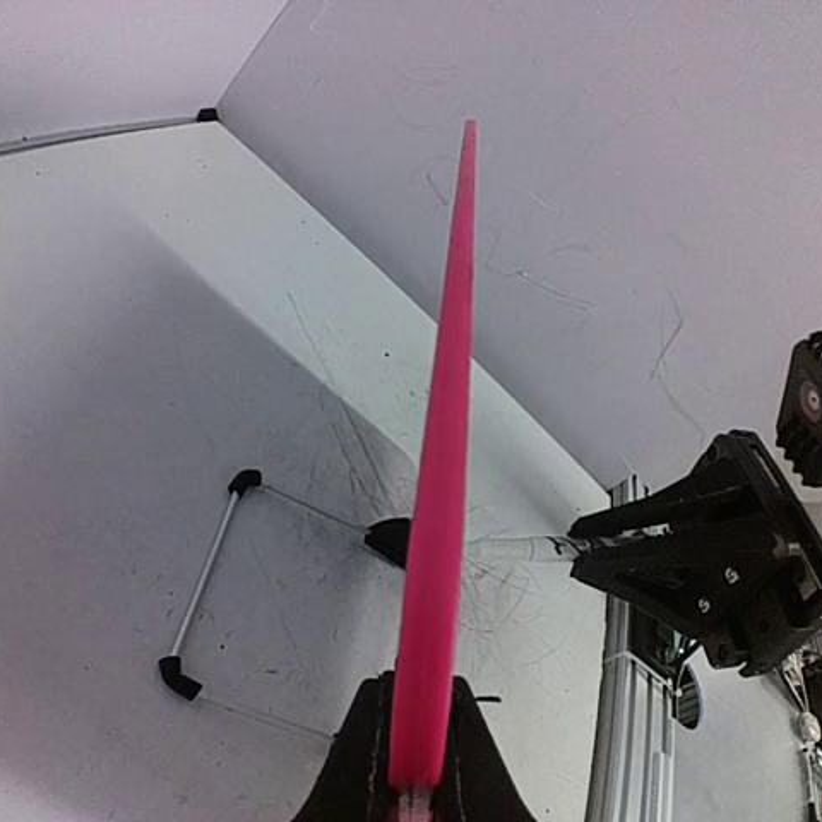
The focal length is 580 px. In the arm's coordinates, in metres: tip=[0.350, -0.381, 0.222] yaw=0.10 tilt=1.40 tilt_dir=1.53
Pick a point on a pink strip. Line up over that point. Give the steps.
Pink strip: at (435, 557)
Spot straight below the gripper: (124, 804)
Error right in the picture ≈ -0.023 m (measured parallel to the ground, though from here the point appears right of the landing spot)
Error up in the picture ≈ 0.002 m
Picture right, in the arm's axes = (cos(yaw), sin(yaw)) = (cos(0.10), sin(0.10)) = (0.995, 0.100)
Picture up, in the arm's axes = (-sin(yaw), cos(yaw)) = (-0.100, 0.995)
Move = error right × picture right + error up × picture up = -0.023 × (0.995, 0.100) + 0.002 × (-0.100, 0.995) = (-0.023, 0.000) m
New position = tip + move = (0.350, -0.381) + (-0.023, 0.000) = (0.327, -0.381) m
Length of the move = √((-0.023)² + 0.000²) = 0.023 m
Lined up to begin with (within 0.02 m)? 0.023 ≥ 0.02, so no
